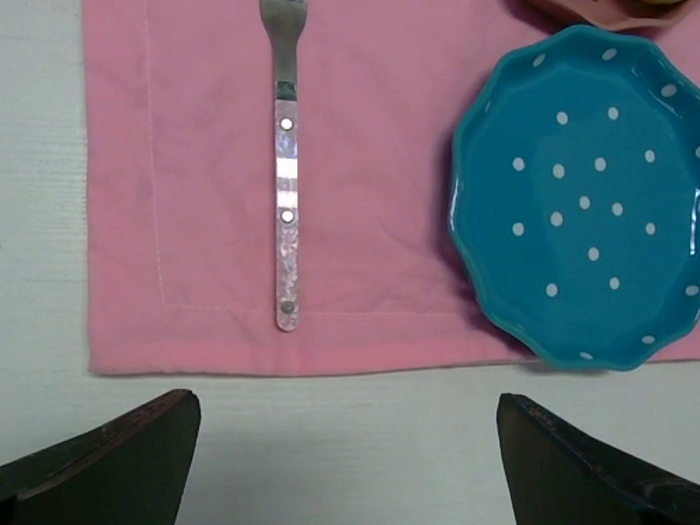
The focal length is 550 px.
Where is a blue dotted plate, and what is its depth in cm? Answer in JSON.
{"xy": [592, 207], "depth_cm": 32.9}
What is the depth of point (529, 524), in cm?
12.3
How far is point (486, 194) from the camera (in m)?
0.306
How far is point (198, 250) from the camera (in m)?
0.271
